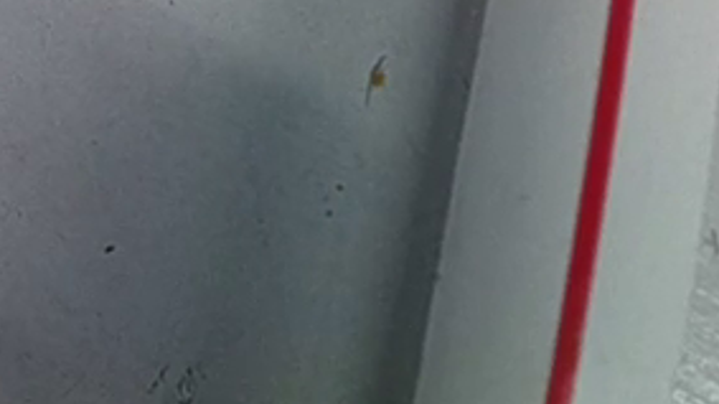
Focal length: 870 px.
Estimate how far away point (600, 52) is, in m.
0.089
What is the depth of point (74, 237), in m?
0.098
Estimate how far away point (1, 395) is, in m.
0.097
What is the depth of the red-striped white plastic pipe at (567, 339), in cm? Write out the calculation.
True size ≈ 2.7 cm
Edge pixels: (430, 315), (675, 359)
Size in pixels = √((675 − 430)² + (359 − 315)²) = 249 px
Distance from the camera = focal length × true size / size in pixels = 870 × 2.7 / 249 = 9.4 cm
